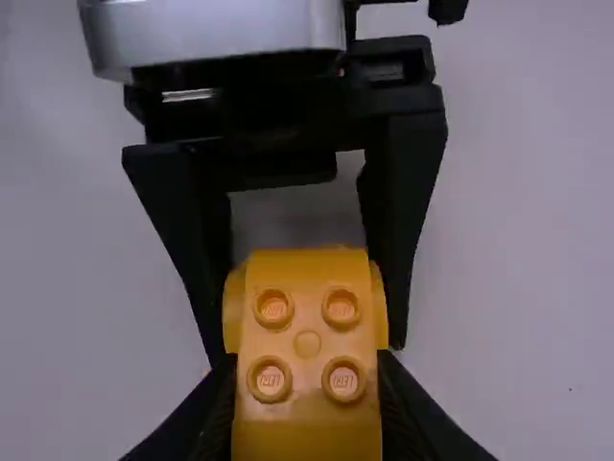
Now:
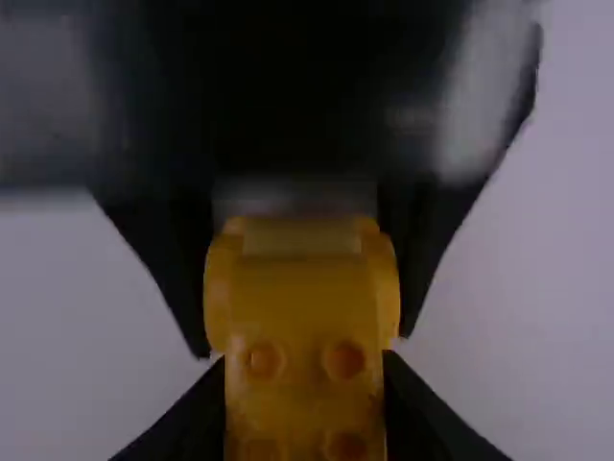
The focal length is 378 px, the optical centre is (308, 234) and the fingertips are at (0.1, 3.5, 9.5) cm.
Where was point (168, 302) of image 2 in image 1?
[192, 308]
